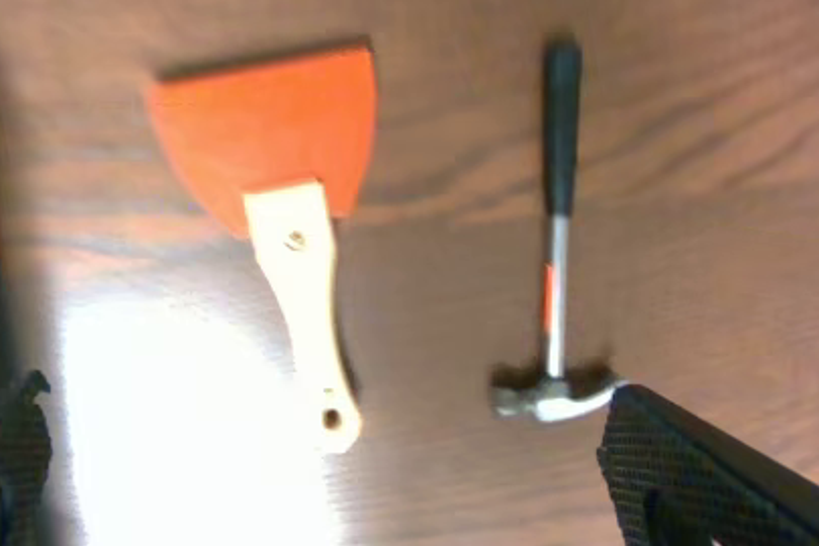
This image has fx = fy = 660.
Prompt: Suppose the scraper at (284, 185) stays put and the hammer at (557, 243) gets nudged away from it. Seen from the camera, does the hammer at (557, 243) slide left or right?
1. right
2. left
Response: 1

Prompt: After a left-right flip of the image, is the hammer at (557, 243) to the left or right of the scraper at (284, 185)?
1. right
2. left
Response: 2

